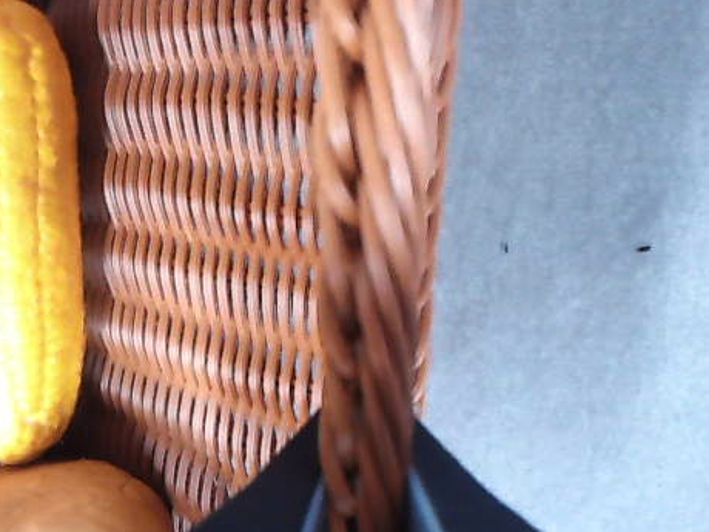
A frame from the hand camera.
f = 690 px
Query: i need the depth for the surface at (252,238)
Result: 18.0 cm
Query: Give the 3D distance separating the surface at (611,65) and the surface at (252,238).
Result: 17.5 cm
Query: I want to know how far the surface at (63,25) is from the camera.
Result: 21.4 cm
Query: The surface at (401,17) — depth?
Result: 8.8 cm
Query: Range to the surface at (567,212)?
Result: 28.4 cm
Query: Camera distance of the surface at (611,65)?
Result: 27.6 cm
